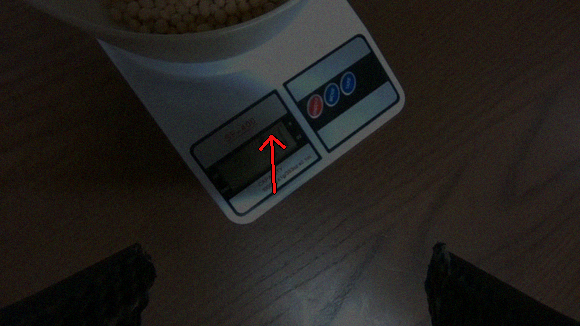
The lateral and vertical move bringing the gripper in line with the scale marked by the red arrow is 13 millimetres to the left and 3 millimetres up.
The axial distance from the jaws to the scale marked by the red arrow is 111 millimetres.
